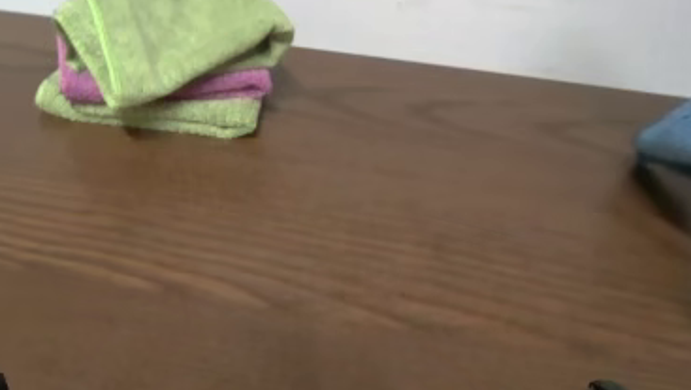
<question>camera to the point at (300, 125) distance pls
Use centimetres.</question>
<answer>approximately 49.4 centimetres</answer>
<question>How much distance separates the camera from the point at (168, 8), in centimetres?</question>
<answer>approximately 43.9 centimetres</answer>
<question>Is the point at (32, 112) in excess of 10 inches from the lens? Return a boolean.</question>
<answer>true</answer>
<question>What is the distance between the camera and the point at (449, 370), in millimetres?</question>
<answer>approximately 312 millimetres</answer>
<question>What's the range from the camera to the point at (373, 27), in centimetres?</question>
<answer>approximately 63.7 centimetres</answer>
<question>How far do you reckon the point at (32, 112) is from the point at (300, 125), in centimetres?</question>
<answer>approximately 21.2 centimetres</answer>
